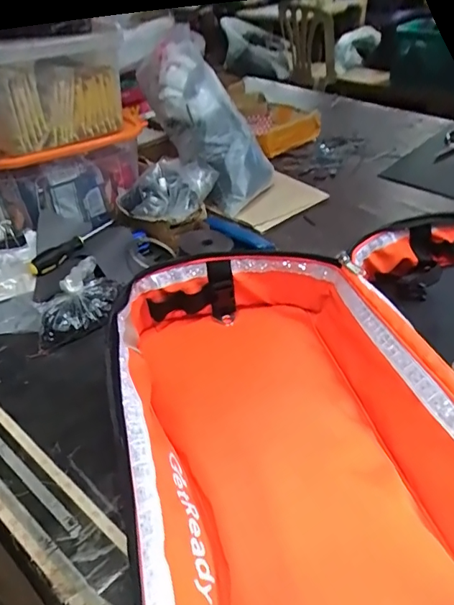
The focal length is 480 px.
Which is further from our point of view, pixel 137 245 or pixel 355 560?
pixel 137 245

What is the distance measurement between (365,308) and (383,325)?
0.04 meters

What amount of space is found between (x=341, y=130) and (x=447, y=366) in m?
1.05

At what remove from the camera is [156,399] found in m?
0.61

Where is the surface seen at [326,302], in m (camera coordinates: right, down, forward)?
(0.151, -0.001, 0.731)

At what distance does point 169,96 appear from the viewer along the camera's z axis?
978mm

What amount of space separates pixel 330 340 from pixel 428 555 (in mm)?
308

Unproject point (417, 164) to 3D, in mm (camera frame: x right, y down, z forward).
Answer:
(477, -344, 1202)

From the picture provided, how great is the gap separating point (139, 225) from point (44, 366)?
1.154ft

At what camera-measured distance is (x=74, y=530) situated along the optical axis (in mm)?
503

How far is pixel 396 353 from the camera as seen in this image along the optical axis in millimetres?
567

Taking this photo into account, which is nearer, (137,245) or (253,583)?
(253,583)

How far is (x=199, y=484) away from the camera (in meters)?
0.51

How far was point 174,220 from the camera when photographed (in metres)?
0.90

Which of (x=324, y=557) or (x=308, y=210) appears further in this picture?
(x=308, y=210)

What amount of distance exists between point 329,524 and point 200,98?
79.1 centimetres

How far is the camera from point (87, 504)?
525mm

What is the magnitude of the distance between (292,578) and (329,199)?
0.80m

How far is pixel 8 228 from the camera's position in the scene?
898mm

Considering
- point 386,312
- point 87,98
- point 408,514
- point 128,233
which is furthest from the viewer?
point 128,233

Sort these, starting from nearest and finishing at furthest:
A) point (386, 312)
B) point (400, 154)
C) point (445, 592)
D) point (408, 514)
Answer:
point (445, 592) < point (408, 514) < point (386, 312) < point (400, 154)

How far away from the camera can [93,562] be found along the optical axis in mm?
477

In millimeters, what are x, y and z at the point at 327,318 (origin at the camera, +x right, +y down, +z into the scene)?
(152, 24, 725)
